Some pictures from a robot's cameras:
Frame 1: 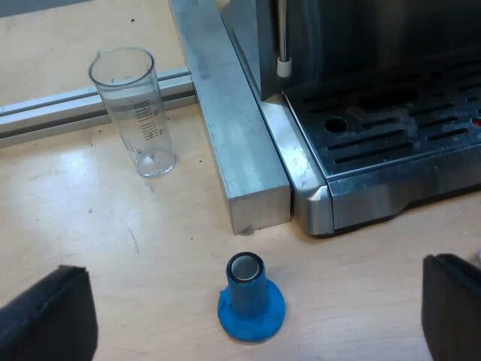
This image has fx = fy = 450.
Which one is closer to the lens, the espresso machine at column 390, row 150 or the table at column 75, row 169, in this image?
The espresso machine.
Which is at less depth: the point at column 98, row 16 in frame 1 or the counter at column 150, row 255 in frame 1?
The counter at column 150, row 255 in frame 1.
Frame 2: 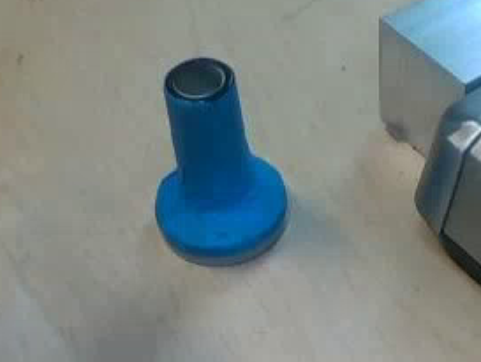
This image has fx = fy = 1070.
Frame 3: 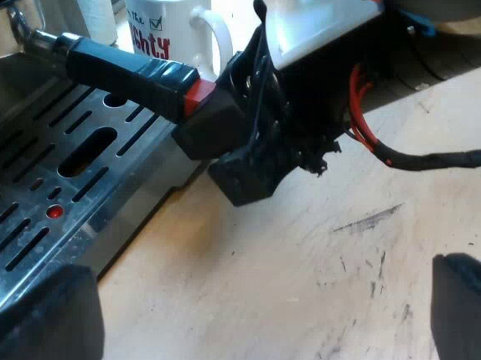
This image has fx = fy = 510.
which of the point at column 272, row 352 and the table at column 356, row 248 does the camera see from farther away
The table at column 356, row 248.
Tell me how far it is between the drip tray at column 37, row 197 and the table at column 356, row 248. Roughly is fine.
24 centimetres.
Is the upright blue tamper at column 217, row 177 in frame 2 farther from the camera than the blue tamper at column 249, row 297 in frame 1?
Yes.
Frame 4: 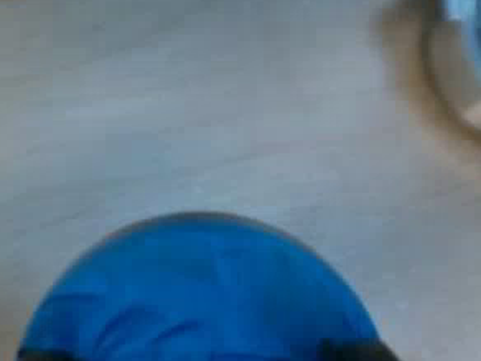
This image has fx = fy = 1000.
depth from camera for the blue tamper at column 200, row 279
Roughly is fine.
12 centimetres.
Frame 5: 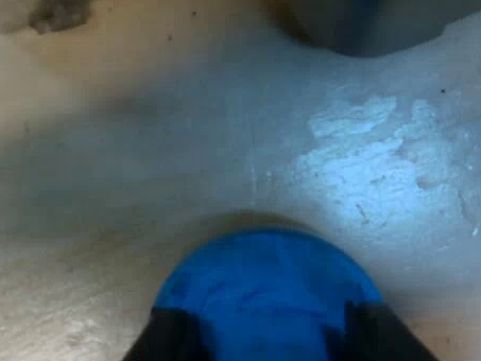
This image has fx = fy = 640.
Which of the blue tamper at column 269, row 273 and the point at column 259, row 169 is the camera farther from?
The point at column 259, row 169.
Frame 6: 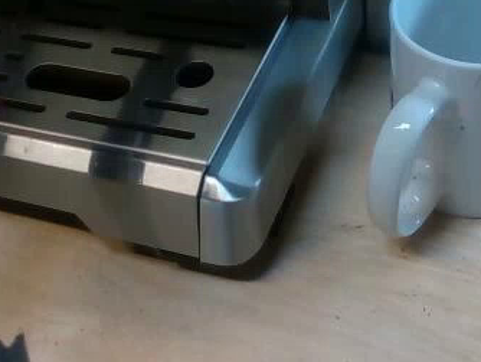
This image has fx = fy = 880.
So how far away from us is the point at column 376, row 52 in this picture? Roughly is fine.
50 centimetres.
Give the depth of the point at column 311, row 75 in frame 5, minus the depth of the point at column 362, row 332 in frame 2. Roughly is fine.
-23 centimetres.
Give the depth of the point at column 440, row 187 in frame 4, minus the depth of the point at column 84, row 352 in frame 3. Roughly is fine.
19 centimetres.
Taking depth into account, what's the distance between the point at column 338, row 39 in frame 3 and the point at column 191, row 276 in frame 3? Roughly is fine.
23 centimetres.
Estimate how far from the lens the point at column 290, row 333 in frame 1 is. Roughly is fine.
34 centimetres.
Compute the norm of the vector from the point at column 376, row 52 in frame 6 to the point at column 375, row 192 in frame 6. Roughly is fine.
16 centimetres.
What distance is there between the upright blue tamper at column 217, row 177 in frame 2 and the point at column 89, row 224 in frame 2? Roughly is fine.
7 centimetres.
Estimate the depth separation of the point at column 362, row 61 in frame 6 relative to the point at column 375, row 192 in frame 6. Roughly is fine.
14 centimetres.
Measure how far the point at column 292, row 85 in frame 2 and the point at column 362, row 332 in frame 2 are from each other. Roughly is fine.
14 centimetres.
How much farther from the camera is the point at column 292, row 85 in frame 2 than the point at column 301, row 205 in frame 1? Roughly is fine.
11 centimetres.
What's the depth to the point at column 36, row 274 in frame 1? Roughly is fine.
39 centimetres.
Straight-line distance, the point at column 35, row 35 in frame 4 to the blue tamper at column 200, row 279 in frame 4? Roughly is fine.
18 centimetres.
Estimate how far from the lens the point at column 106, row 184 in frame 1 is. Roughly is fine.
44 centimetres.
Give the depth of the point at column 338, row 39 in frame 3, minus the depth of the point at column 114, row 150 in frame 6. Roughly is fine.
-20 centimetres.
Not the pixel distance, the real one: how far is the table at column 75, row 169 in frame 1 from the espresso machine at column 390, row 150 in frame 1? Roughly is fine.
30 centimetres.
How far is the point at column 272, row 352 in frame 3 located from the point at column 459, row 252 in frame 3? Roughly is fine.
17 centimetres.
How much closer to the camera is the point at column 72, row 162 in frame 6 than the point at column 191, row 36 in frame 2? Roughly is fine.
10 centimetres.
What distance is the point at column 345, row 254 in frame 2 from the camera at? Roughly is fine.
40 centimetres.
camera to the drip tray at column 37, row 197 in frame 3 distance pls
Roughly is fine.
35 centimetres.
